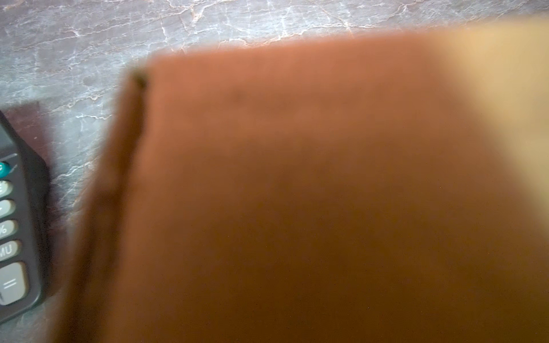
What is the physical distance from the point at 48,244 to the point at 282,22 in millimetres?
282

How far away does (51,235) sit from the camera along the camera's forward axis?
0.151 m

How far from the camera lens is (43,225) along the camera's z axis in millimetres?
148

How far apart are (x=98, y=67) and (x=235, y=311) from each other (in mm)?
258

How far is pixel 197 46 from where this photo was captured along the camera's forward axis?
8.11 inches

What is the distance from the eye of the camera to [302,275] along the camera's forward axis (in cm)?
13.4

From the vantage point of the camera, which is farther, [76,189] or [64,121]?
[64,121]

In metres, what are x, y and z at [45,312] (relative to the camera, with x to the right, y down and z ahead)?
(-0.159, 0.093, 0.135)

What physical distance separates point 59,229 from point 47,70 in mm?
168

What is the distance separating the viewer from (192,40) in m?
0.209

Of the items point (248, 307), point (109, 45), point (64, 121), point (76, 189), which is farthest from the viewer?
point (109, 45)

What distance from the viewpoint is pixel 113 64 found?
20.4 cm

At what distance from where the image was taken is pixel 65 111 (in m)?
0.188

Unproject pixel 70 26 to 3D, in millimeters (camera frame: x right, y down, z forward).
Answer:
(-235, -156, 224)

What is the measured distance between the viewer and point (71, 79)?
20.0 cm

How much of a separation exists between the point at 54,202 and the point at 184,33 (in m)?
0.194

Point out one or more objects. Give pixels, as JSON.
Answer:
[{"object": "calculator", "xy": [15, 237]}]

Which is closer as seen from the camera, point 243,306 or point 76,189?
point 243,306
